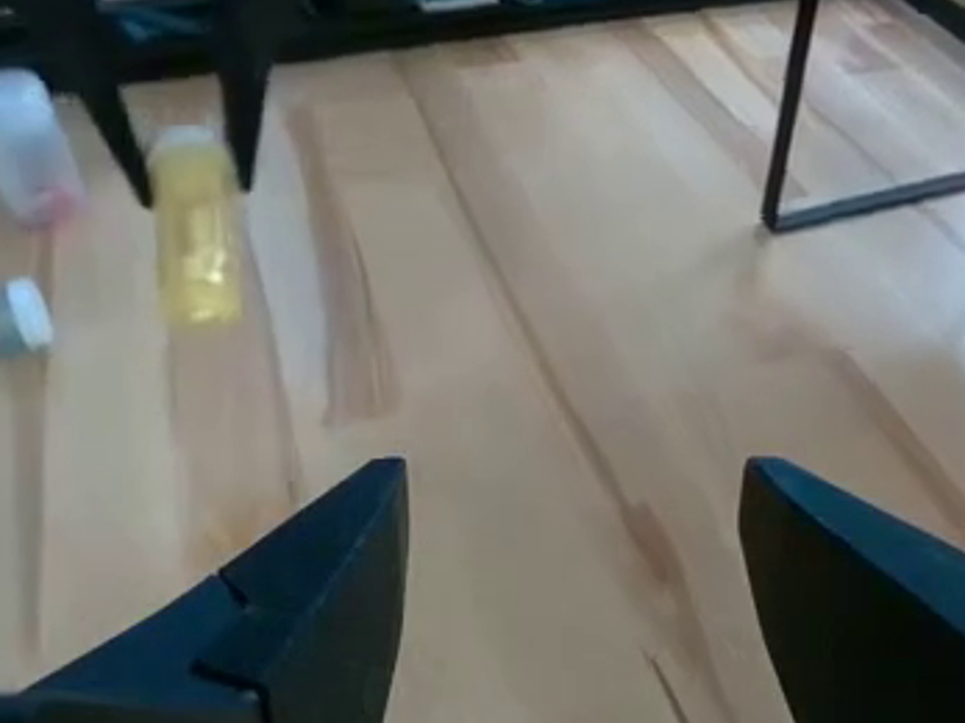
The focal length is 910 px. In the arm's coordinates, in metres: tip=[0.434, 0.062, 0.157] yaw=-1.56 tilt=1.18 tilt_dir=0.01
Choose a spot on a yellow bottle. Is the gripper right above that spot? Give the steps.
Yellow bottle: at (187, 162)
Spot straight below the gripper: below the picture
Gap right in the picture ≈ -0.110 m
Gap up in the picture ≈ 0.170 m
Picture right, in the arm's axes = (cos(yaw), sin(yaw)) = (cos(-1.56), sin(-1.56)) = (0.011, -1.000)
Picture up, in the arm's axes = (-sin(yaw), cos(yaw)) = (1.000, 0.011)
Move = gap right × picture right + gap up × picture up = -0.110 × (0.011, -1.000) + 0.170 × (1.000, 0.011) = (0.169, 0.112) m
New position = tip + move = (0.434, 0.062) + (0.169, 0.112) = (0.603, 0.174) m
Distance to move = √(0.169² + 0.112²) = 0.203 m
Lined up (within 0.02 m)? 0.203 ≥ 0.02, so no
